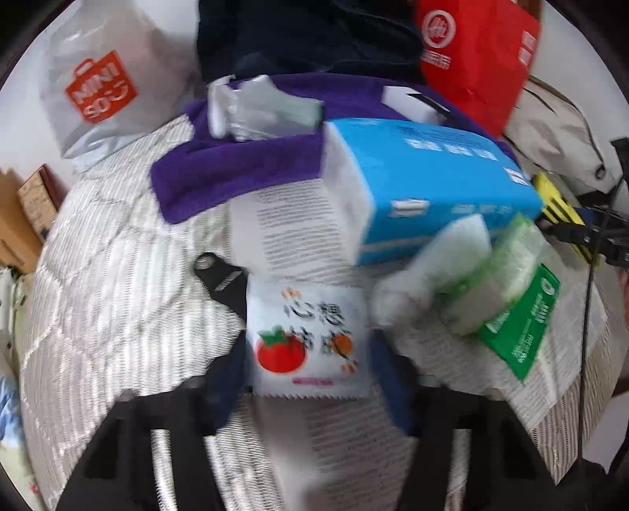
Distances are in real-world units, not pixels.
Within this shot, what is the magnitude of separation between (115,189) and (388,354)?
29.9cm

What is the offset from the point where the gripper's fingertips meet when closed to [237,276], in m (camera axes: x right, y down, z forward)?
(-0.044, -0.033, 0.010)

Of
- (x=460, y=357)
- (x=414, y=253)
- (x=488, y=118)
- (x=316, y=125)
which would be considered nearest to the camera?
(x=460, y=357)

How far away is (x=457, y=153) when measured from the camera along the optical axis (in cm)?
11.8

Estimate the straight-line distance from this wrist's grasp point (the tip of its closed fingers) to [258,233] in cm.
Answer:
7.6

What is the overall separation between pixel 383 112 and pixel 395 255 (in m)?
0.235

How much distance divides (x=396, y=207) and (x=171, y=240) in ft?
0.498

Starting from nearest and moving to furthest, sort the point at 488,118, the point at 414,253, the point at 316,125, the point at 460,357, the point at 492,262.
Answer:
1. the point at 492,262
2. the point at 460,357
3. the point at 414,253
4. the point at 316,125
5. the point at 488,118

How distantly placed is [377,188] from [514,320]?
129 mm

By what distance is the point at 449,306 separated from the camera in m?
0.117

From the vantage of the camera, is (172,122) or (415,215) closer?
(415,215)

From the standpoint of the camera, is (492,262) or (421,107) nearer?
(492,262)

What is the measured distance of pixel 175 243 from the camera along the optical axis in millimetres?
155

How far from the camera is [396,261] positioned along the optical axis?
0.147 metres

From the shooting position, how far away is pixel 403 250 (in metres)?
0.135

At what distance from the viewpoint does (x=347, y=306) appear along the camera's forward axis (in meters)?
0.124

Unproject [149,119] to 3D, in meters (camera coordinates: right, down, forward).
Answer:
(-0.231, -0.220, 0.235)

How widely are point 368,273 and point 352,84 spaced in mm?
299

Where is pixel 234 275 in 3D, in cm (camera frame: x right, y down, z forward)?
(-4.6, 0.1, 14.1)

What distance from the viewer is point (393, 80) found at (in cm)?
26.5

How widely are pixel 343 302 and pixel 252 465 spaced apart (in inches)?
3.86

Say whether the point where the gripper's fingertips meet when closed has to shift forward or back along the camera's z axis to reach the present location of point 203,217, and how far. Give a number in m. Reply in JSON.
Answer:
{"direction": "forward", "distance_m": 0.036}

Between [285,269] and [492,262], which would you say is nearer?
[492,262]

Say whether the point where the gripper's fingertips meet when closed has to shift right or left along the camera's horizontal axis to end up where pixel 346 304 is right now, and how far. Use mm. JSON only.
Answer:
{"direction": "right", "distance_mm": 18}

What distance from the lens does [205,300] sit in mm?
134

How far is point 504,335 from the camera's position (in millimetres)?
113

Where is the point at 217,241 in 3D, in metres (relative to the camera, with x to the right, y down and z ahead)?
(-0.064, -0.022, 0.155)
